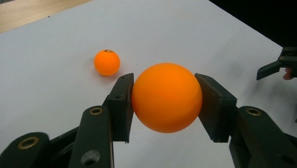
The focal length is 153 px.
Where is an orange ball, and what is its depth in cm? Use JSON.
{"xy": [166, 96], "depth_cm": 7.8}
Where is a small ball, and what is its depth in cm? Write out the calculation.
Pixel: (106, 62)
Edges: (94, 63), (120, 63)
Size in the image = 120 - 94 = 26 px
Actual size ≈ 3.8 cm
Distance = focal length × actual size / size in the image = 153 × 3.8 / 26 = 22.4 cm
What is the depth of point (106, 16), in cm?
32.1
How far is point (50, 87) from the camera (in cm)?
22.1
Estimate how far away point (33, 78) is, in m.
0.222
